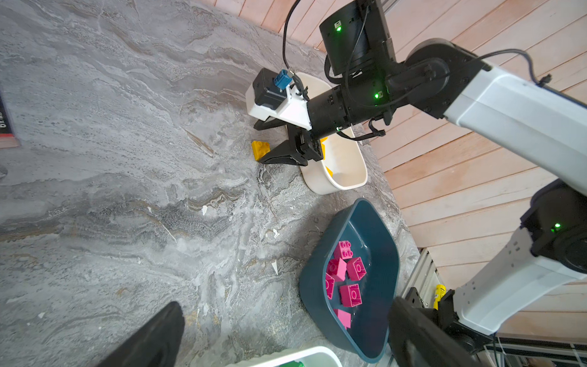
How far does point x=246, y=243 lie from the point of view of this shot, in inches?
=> 12 inches
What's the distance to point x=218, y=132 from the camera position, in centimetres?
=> 33 centimetres
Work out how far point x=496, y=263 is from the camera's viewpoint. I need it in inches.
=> 14 inches
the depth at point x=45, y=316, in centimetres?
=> 16 centimetres
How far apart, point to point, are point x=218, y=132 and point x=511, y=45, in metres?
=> 0.73 metres
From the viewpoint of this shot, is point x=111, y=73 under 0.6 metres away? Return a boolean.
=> true
